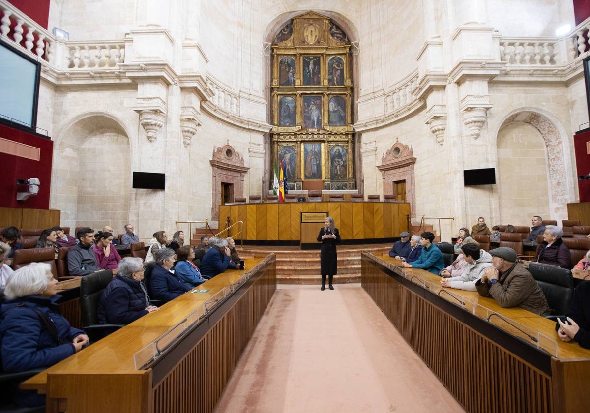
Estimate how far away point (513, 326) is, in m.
1.657
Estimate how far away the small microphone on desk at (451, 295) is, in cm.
246.7
